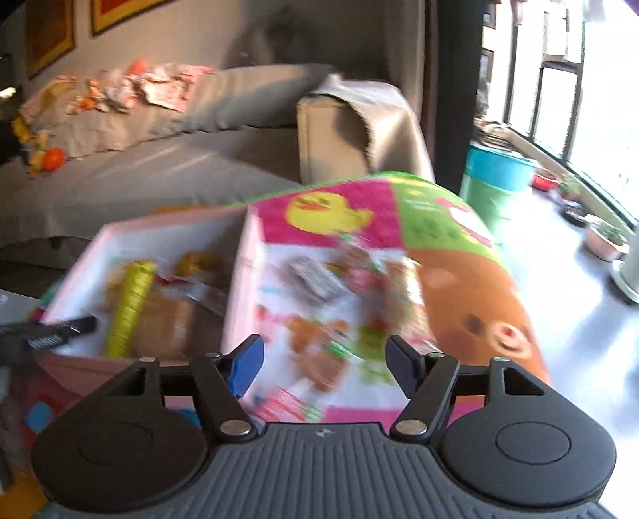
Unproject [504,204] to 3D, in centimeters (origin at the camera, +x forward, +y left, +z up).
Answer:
(113.9, -81.1, 29.6)

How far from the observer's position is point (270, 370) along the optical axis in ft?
0.780

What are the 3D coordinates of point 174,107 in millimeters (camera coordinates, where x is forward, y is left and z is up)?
(1109, 698, 760)

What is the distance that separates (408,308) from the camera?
25.7 cm

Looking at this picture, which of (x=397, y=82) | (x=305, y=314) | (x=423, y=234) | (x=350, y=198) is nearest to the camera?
(x=305, y=314)

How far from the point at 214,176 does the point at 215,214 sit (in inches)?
20.64

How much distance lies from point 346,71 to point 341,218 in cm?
95.1

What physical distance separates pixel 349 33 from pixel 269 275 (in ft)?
4.174

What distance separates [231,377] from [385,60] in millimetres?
1374

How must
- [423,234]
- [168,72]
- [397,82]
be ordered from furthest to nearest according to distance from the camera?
1. [168,72]
2. [397,82]
3. [423,234]

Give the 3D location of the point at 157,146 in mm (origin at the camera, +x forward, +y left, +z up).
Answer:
(1041, 706, 523)

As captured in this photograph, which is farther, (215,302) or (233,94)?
(233,94)

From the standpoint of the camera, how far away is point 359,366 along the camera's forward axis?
0.784 feet

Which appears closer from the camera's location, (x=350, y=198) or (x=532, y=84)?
(x=350, y=198)

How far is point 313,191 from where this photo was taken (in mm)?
483

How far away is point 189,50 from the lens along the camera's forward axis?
3.659 ft

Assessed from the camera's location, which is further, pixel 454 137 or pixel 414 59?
pixel 454 137

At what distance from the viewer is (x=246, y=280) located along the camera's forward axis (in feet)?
0.806

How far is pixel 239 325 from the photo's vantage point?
0.207m

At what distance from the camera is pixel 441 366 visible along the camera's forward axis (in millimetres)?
84

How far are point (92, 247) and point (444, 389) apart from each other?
36.2 centimetres

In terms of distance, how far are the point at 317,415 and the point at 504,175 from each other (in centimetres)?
127.7

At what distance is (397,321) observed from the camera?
0.250m
